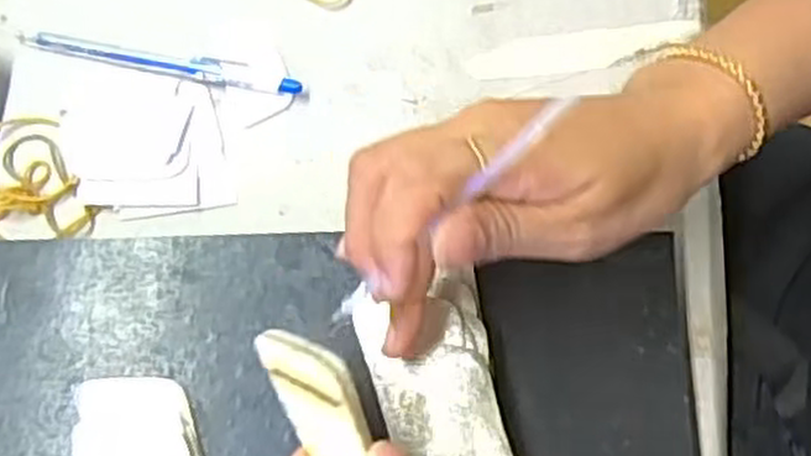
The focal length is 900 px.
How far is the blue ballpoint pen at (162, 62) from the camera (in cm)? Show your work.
Opposite edges: (20, 41), (305, 87)
Physical size across the line of sight ≈ 13.5 cm
Apparent size = √((305 - 20)² + (87 - 41)²) = 289 px
Depth = focal length · physical size / apparent size = 900 · 13.5 / 289 = 42.0 cm
